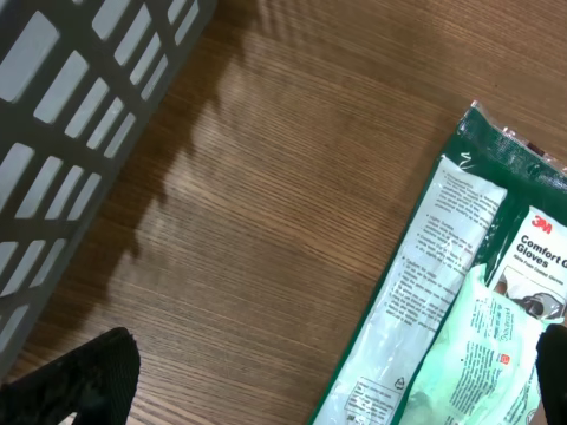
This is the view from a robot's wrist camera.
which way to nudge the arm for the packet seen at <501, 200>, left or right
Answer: right
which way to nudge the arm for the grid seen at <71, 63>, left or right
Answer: left
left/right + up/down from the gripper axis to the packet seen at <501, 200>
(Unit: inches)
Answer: 4.5 in to the right, 1.5 in down
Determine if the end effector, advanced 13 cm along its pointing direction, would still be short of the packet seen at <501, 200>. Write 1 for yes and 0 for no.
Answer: 1
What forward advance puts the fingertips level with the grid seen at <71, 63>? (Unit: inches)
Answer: 2.9 in
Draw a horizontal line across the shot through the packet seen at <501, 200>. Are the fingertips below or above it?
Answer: below
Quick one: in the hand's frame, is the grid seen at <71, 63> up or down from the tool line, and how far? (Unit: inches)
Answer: 2.4 in up
